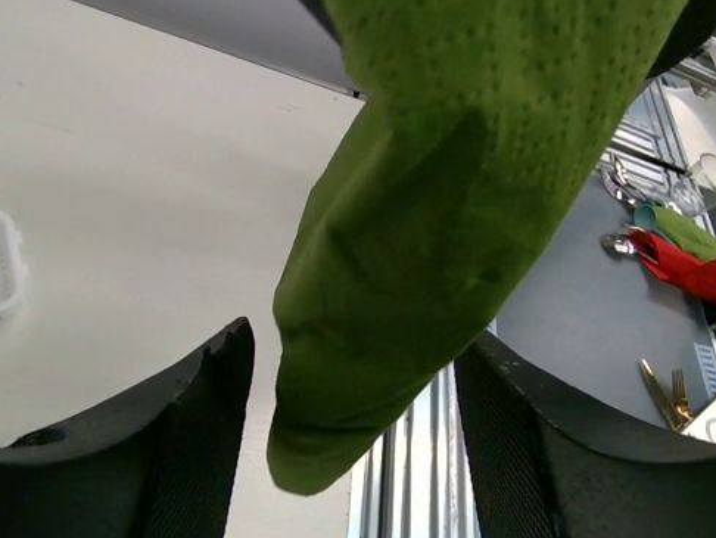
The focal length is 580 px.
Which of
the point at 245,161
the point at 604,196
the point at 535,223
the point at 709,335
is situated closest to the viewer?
the point at 535,223

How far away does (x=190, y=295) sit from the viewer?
0.59 m

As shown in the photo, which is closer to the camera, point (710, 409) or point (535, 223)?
point (535, 223)

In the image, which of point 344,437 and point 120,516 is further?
point 344,437

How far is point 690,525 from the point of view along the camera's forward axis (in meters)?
0.05

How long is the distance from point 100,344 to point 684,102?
4.203ft

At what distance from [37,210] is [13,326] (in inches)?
5.07

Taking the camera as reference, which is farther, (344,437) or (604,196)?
(604,196)

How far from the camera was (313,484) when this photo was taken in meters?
0.13

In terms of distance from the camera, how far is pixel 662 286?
868mm

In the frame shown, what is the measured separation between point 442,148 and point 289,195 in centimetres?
65.6

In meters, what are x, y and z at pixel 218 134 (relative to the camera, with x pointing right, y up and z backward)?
(-0.174, 0.167, -0.713)

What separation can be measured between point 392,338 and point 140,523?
43 mm

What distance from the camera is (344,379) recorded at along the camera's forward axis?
3.96 inches

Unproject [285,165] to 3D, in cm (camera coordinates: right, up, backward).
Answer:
(-9.3, 13.1, -72.7)

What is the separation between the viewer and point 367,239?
0.07 meters

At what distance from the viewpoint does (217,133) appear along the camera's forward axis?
714mm

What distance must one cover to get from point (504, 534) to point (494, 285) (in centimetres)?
5.0

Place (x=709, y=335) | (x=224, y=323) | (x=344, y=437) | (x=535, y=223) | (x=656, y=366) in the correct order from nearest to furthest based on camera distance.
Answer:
(x=535, y=223) < (x=344, y=437) < (x=224, y=323) < (x=656, y=366) < (x=709, y=335)

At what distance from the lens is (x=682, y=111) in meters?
1.22

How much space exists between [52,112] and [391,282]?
687mm

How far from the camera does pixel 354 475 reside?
56.1 centimetres

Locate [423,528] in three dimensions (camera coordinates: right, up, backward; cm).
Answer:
(6.2, -24.7, -55.6)
